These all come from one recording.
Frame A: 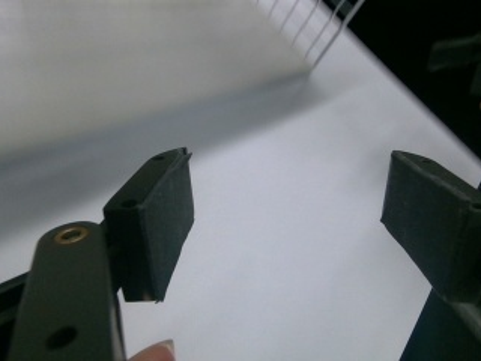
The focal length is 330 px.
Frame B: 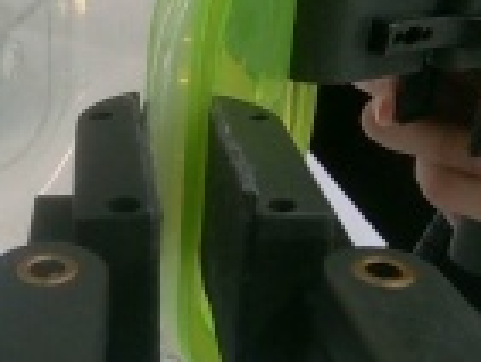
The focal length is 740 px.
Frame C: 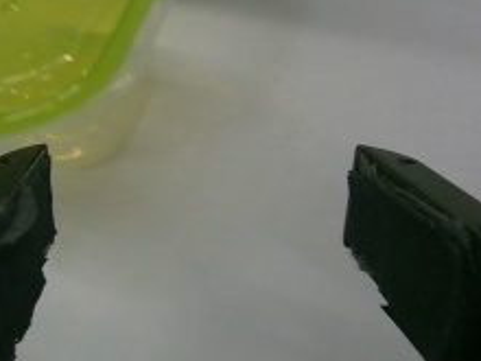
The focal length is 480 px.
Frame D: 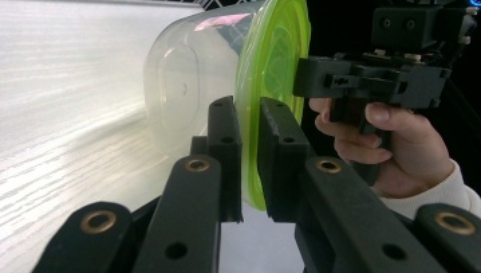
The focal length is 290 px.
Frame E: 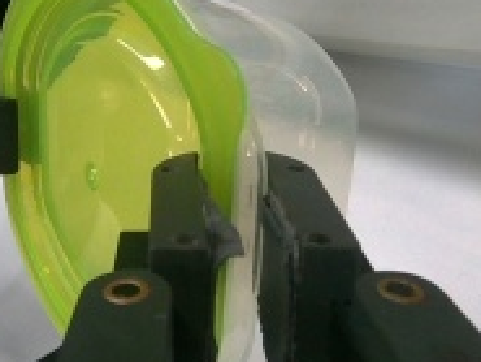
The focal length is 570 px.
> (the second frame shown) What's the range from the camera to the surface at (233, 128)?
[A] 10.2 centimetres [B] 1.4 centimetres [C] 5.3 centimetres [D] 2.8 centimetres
[A]
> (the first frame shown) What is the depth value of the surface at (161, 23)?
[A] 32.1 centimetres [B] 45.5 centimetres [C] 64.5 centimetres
[A]
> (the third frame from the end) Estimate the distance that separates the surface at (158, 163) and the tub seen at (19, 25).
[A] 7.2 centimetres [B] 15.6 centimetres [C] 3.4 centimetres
[A]
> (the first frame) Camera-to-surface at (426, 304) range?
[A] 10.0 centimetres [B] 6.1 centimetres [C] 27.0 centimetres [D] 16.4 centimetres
[C]
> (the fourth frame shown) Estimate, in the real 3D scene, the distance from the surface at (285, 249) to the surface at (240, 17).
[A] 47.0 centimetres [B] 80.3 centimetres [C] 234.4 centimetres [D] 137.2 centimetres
[A]
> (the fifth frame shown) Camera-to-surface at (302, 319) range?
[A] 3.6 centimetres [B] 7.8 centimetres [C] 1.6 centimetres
[B]
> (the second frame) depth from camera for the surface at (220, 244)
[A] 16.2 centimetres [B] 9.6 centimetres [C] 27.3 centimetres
[B]
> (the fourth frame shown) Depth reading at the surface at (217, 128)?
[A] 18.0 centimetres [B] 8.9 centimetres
[B]
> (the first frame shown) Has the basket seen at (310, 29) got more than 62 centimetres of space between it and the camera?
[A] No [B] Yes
[A]
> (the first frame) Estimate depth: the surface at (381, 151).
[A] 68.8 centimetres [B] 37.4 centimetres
[B]
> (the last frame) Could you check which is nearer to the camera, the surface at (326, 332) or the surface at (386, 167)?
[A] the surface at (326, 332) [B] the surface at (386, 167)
[A]
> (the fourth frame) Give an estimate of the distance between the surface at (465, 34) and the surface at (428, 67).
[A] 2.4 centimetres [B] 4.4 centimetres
[B]
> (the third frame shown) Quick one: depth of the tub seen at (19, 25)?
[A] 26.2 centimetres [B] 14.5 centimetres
[B]
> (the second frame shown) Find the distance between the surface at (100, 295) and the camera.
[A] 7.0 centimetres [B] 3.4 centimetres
[A]
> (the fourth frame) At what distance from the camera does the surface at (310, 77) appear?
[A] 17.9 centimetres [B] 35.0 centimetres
[A]
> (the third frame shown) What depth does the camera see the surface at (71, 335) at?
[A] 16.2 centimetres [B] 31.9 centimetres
[A]
